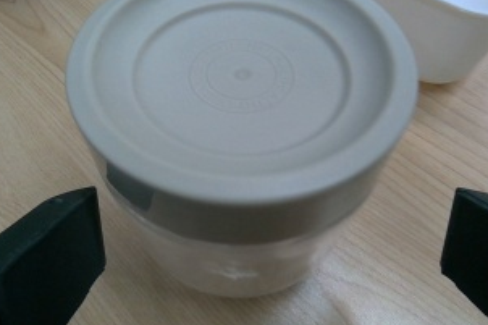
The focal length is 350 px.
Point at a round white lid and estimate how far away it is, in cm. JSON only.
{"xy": [241, 84], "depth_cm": 8.4}
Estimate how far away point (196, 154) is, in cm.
7.2
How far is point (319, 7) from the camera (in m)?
0.093
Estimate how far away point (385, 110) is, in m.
0.072
